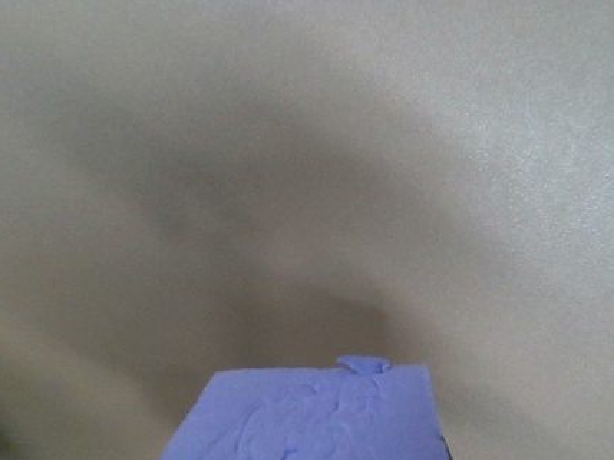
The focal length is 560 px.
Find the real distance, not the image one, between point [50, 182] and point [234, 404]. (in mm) roughly 128 mm
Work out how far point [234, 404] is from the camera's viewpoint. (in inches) Roughly 5.3 in.
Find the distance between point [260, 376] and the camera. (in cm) About 14.8 cm from the camera.
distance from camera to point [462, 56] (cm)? Roughly 17.9 cm from the viewpoint.
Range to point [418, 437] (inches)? Somewhere near 4.5 in.
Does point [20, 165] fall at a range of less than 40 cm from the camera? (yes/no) yes
